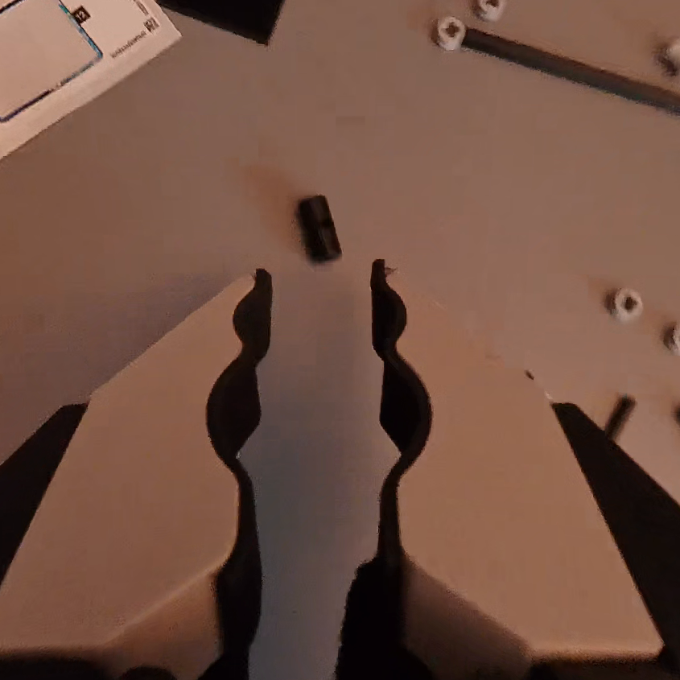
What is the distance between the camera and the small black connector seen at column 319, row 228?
Estimated at 6.6 inches.

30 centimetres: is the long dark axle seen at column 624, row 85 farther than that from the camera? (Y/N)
N

